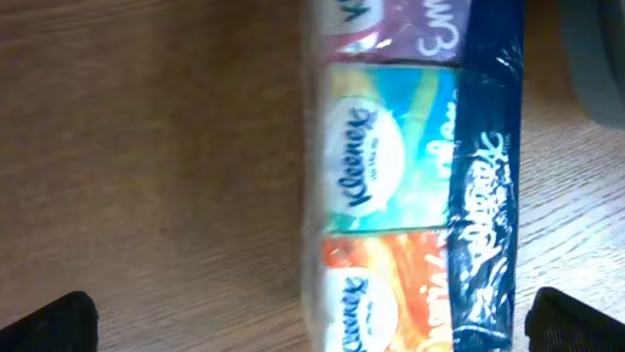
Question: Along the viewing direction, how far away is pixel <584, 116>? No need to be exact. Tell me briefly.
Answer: 20 centimetres, roughly.

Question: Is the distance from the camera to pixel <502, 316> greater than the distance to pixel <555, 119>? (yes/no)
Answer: No.

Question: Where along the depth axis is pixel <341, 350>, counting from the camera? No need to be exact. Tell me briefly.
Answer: Close to 13 centimetres.

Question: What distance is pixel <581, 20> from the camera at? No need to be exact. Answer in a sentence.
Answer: The camera is 17 centimetres from pixel <581, 20>.

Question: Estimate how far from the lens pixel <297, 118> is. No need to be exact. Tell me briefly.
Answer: About 18 centimetres from the camera.

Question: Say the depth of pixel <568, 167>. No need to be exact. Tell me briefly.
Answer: Roughly 20 centimetres.

